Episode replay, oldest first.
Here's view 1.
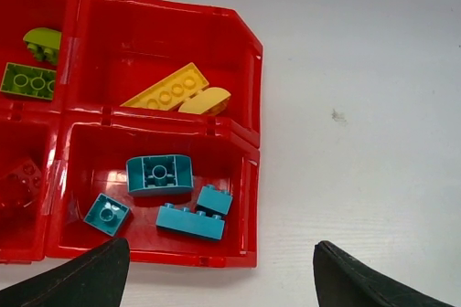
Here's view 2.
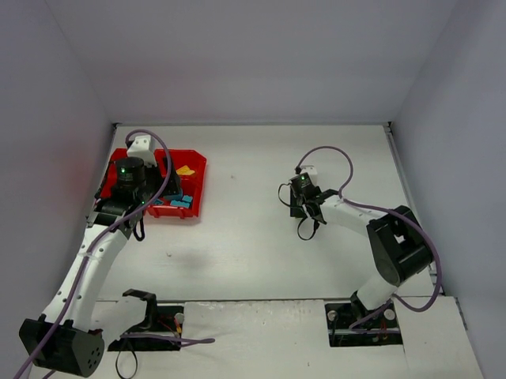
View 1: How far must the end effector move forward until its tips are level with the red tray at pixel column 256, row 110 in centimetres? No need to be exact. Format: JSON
{"result_cm": 23}
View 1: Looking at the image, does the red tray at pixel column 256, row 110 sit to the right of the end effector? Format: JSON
{"result": true}
